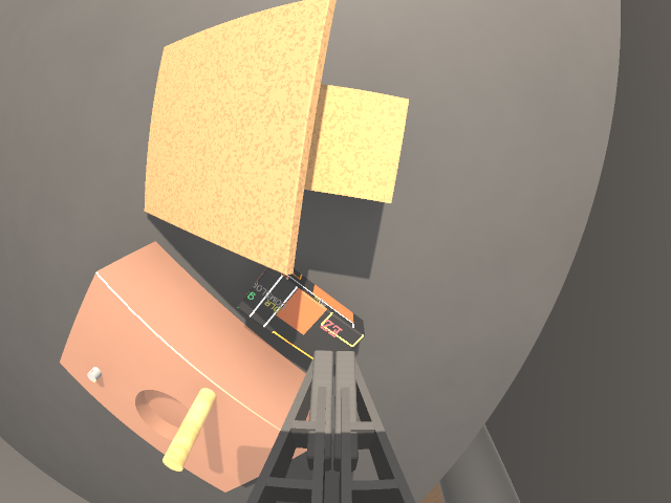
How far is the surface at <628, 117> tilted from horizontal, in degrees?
90 deg
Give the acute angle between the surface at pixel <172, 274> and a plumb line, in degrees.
0 deg
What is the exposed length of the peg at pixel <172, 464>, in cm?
4.5 centimetres
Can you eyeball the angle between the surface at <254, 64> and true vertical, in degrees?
59 deg
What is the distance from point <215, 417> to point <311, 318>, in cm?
7.4 centimetres
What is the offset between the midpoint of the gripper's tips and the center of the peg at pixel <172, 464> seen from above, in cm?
7.3 centimetres
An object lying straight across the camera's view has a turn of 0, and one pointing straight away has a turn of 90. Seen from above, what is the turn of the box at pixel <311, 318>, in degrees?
39 deg
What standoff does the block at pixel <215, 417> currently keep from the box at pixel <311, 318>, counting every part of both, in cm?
1.8 centimetres
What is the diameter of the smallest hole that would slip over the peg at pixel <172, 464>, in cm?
0.9 centimetres
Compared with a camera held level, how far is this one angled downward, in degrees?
74 deg
